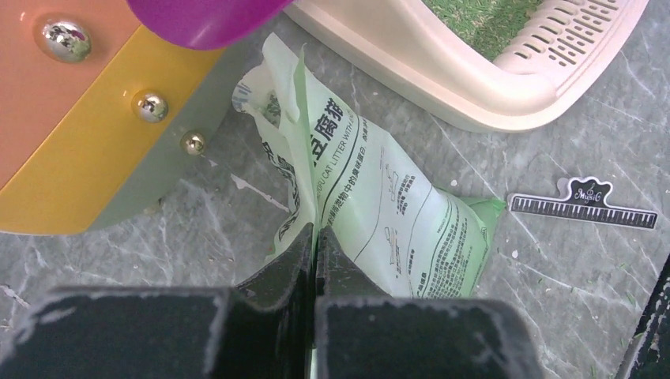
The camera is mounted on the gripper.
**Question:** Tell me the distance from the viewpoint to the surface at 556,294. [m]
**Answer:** The range from the camera to the surface at 556,294 is 0.340 metres.

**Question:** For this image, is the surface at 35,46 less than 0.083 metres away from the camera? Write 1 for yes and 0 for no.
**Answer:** 0

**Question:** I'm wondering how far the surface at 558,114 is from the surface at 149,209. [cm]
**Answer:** The direct distance between the surface at 149,209 and the surface at 558,114 works out to 40.3 centimetres.

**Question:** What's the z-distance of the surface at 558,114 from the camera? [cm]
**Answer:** The surface at 558,114 is at a depth of 28.8 centimetres.

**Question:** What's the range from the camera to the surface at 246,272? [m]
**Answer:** From where the picture was taken, the surface at 246,272 is about 0.349 metres away.

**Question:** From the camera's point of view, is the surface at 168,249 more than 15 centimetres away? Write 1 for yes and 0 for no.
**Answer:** 1

